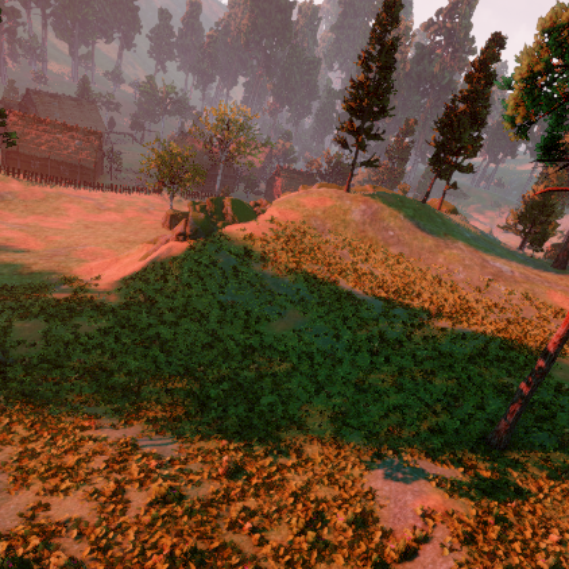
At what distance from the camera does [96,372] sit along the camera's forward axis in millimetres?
22717

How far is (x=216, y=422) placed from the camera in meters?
18.6

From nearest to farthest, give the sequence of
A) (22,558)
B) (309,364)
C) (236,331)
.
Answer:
(22,558), (309,364), (236,331)

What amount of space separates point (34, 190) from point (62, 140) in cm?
1667

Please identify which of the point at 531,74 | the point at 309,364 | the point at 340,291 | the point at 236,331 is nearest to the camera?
the point at 531,74

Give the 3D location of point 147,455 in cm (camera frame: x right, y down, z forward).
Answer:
(-468, 598, 1518)

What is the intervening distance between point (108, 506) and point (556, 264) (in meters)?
47.6

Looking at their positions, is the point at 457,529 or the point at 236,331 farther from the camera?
the point at 236,331

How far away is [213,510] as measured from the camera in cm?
1241

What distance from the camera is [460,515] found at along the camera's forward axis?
11.9 m

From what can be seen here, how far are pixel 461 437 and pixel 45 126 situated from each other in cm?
7888

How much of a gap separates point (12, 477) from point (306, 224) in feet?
97.2

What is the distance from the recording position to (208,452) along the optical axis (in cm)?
1615

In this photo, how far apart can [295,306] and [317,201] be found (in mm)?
17027

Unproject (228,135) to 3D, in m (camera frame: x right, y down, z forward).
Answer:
(-8.74, -24.30, 75.79)

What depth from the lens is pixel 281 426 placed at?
18.2 m

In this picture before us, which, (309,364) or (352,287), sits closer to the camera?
(309,364)

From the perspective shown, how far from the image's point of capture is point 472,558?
395 inches

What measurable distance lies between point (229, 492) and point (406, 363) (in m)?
12.1

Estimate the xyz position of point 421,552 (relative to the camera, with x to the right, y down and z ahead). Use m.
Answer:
(3.69, 7.24, 10.69)

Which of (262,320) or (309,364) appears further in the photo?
(262,320)

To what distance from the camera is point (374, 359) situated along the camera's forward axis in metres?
22.5

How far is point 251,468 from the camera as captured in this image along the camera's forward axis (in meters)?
15.1
